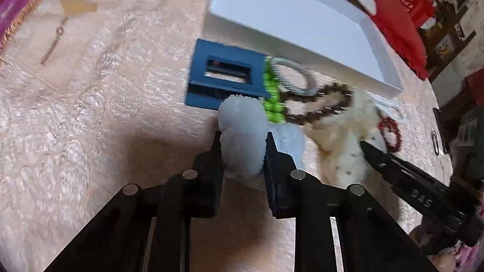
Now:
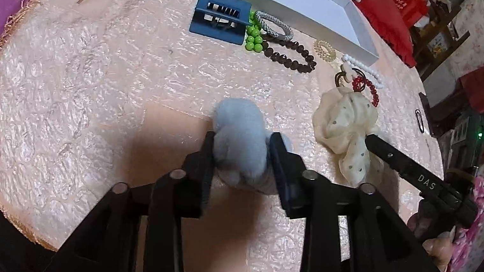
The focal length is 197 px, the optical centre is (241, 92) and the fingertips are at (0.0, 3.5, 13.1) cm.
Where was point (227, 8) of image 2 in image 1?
[233, 65]
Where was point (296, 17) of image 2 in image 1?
[318, 60]
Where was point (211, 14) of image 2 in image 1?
[213, 79]
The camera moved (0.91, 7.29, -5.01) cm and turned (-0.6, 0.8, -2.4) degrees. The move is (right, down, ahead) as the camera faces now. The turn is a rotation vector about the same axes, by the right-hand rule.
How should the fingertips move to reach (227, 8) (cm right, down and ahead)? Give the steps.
Match in image 1: (233, 65)
Lens distortion: too large to triangulate
Depth: about 21.5 cm
Right of the camera: about -1.7 cm
Down from the camera: about -9.8 cm
Offset = (right, down, depth) - fingertips = (-1.7, -9.8, 21.5) - (0.0, 3.5, 13.1) = (-1.7, -13.3, 8.4) cm
Between the fingers? no
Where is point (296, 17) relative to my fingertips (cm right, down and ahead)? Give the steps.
Match in image 1: (318, 60)
Lens distortion: too large to triangulate
Depth: about 26.0 cm
Right of the camera: about 7.8 cm
Down from the camera: about -10.6 cm
Offset = (right, down, depth) - fingertips = (7.8, -10.6, 26.0) - (0.0, 3.5, 13.1) = (7.8, -14.1, 12.9) cm
Between the fingers? no
